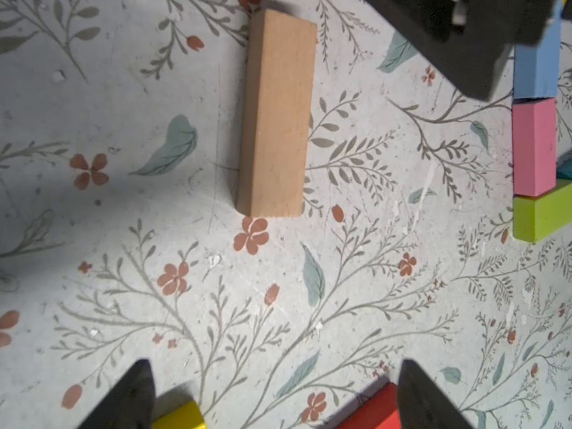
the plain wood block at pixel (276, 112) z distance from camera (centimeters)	14.0
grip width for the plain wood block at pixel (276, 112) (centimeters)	2.8
